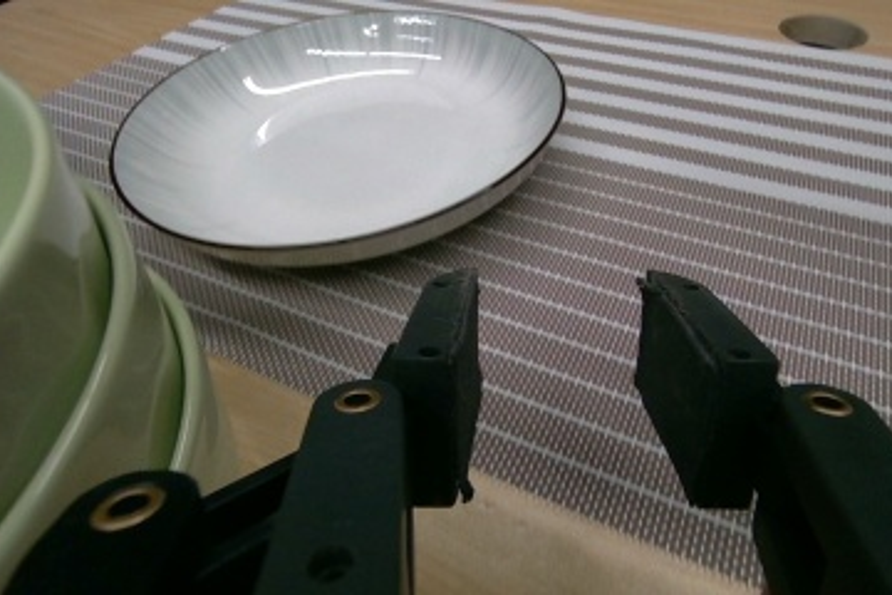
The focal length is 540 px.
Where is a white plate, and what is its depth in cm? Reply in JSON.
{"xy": [348, 130], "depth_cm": 25.5}
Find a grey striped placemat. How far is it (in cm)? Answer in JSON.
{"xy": [749, 172], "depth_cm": 23.2}
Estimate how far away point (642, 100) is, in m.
0.274
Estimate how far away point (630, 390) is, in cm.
16.3
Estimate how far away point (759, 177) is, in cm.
23.0
